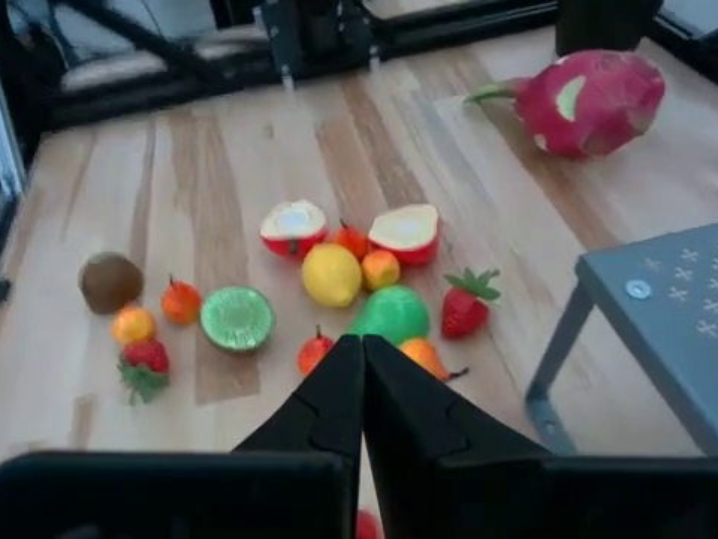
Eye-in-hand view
lens-to-pixel (442, 255) distance (cm) = 40
farther item, pixel (657, 404) vs pixel (376, 454) = pixel (657, 404)
shallower of pixel (661, 128) and pixel (187, 391) = pixel (187, 391)
pixel (39, 285) range from camera (cm) = 40
pixel (575, 47) camera distance (cm) = 55
